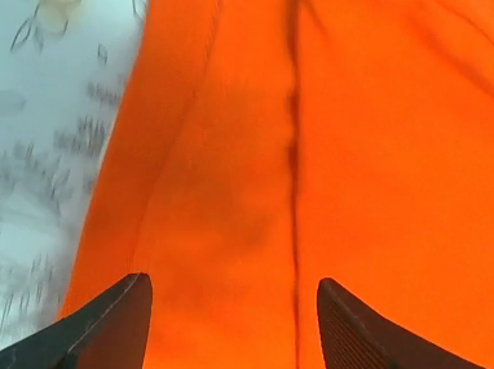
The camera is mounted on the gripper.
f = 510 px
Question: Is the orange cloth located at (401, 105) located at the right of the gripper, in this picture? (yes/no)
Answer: yes

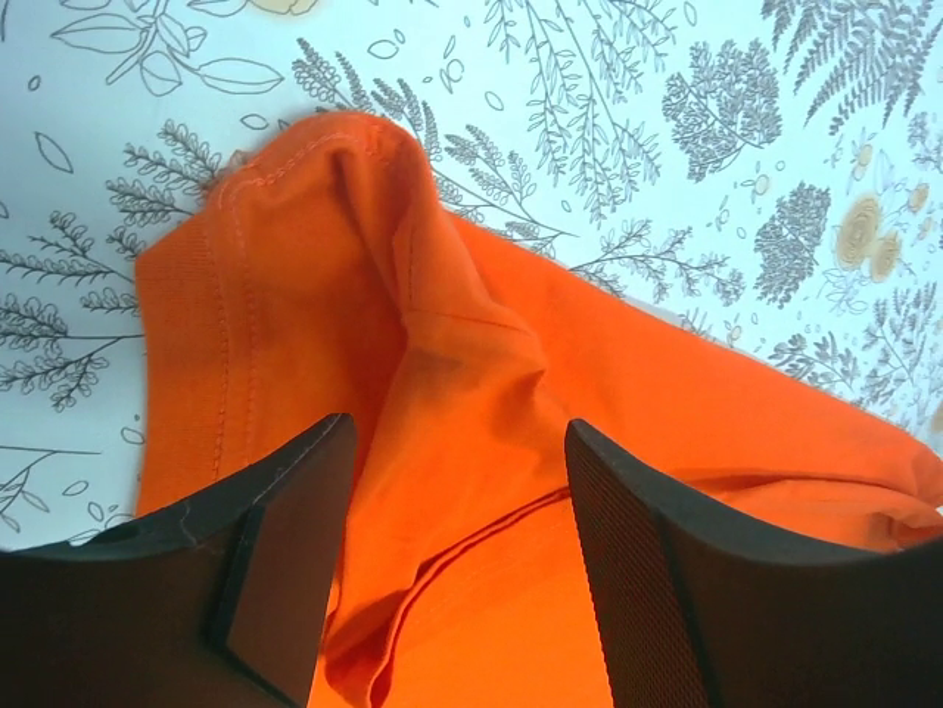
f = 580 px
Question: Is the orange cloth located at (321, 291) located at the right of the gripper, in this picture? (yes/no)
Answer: no

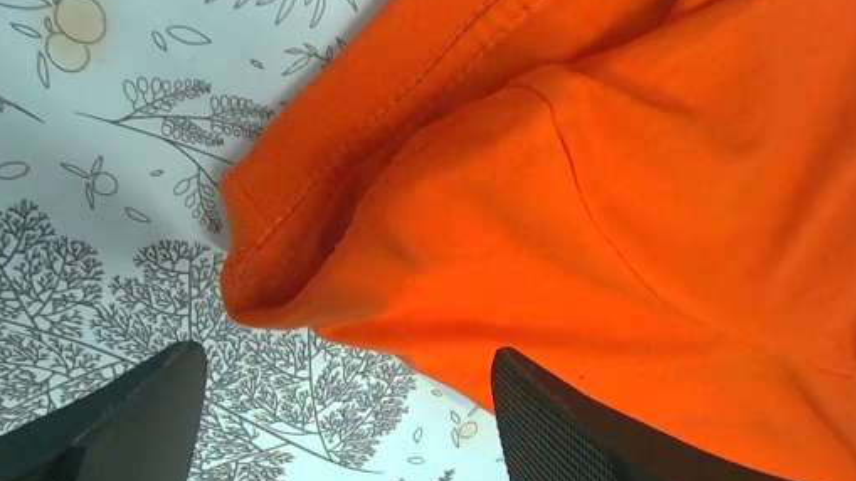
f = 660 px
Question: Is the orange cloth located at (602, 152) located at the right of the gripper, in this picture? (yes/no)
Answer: yes

